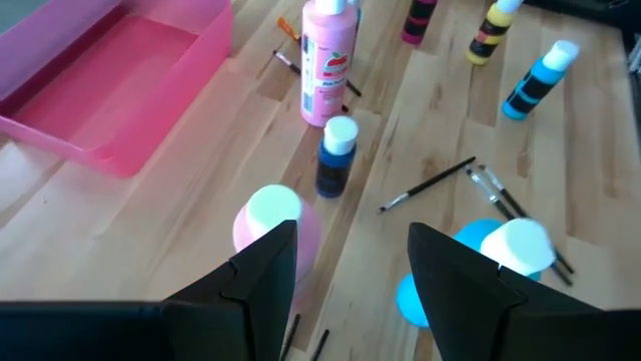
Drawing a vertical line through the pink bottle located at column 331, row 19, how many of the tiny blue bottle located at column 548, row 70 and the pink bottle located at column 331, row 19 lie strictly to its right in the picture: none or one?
one
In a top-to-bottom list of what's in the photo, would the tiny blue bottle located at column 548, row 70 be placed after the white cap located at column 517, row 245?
no
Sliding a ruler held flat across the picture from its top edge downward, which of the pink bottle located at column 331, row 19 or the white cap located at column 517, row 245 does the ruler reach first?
the pink bottle
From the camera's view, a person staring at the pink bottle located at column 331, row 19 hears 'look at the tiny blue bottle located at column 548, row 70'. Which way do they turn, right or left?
right
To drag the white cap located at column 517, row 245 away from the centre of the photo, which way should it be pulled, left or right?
right
